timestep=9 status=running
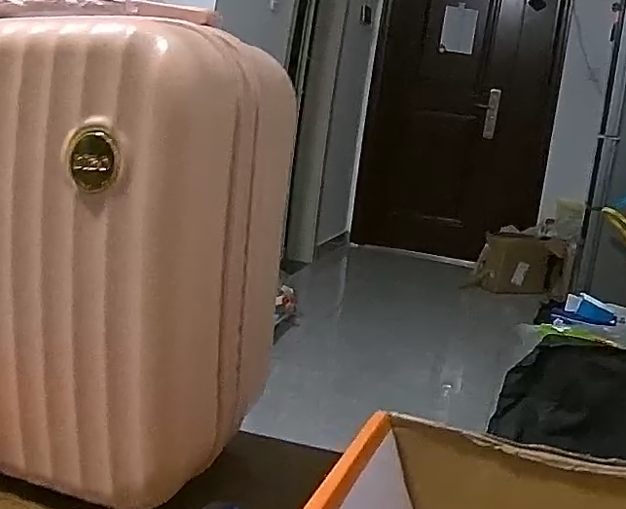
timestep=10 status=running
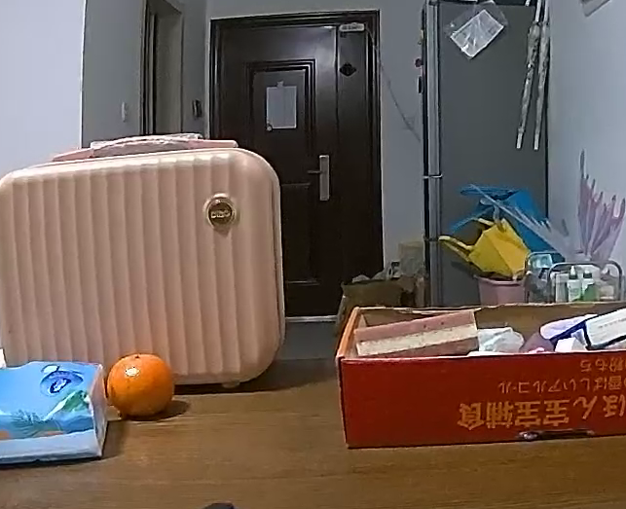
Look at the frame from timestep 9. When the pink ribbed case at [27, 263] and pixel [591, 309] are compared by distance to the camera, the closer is the pink ribbed case at [27, 263].
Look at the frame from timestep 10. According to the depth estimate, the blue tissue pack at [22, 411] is 1.8 ft from the camera.
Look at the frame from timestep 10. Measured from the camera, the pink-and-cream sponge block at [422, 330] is 1.9 ft away.
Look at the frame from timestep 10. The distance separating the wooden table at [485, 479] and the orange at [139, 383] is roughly 1.1 ft.
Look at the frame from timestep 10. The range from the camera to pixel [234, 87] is 16.7 ft.
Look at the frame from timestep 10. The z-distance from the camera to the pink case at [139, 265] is 2.3 ft.
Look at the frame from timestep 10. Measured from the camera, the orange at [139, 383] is 2.1 ft away.
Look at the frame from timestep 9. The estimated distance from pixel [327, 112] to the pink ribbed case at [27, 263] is 12.1 ft.
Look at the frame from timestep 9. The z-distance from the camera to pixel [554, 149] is 14.4 ft.
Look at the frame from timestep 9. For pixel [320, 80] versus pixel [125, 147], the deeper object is pixel [320, 80].
